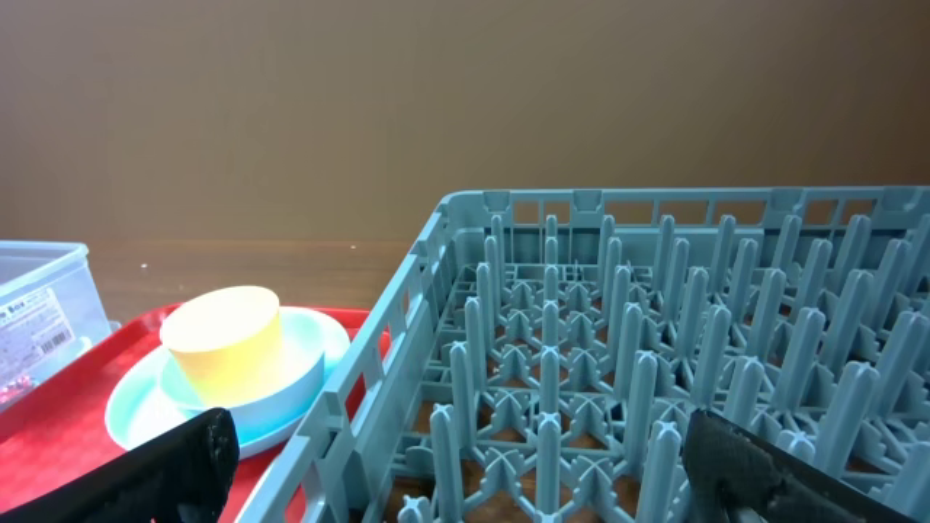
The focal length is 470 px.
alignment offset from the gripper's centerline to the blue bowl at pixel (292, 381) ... 11.5 centimetres left, 13.6 centimetres down
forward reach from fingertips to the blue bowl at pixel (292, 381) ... 18.3 centimetres
